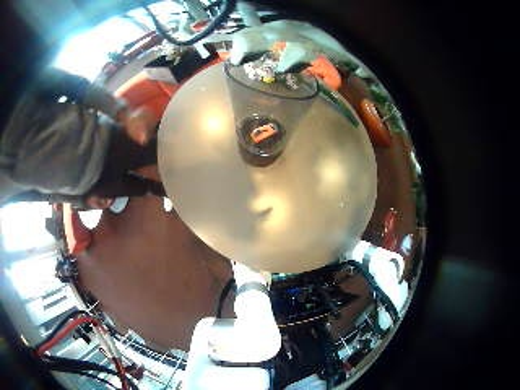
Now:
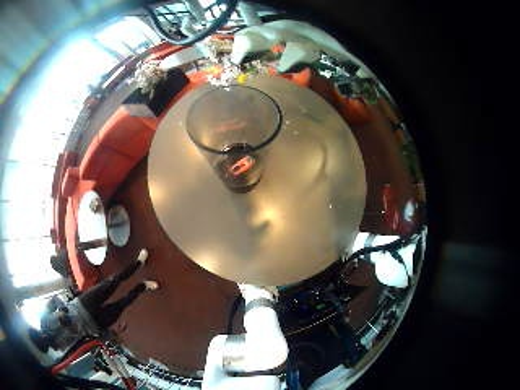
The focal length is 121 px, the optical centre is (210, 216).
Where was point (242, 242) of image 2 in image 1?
[246, 220]
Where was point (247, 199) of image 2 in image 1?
[261, 176]
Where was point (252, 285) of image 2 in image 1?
[248, 266]
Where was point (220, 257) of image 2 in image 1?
[218, 232]
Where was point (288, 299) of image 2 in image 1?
[280, 291]
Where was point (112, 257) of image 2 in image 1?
[107, 222]
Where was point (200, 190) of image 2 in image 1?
[213, 158]
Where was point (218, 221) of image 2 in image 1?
[225, 193]
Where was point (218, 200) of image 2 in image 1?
[230, 171]
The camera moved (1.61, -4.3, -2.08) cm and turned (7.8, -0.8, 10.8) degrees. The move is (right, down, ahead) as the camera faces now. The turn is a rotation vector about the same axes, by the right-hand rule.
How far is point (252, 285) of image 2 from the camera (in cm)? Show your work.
Same point in image 1: (248, 266)
Lens distortion: too large to triangulate
Depth by eye ~ 36.0 cm
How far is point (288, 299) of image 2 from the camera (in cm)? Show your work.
Same point in image 1: (280, 291)
Lens distortion: too large to triangulate
Depth by eye ~ 39.9 cm
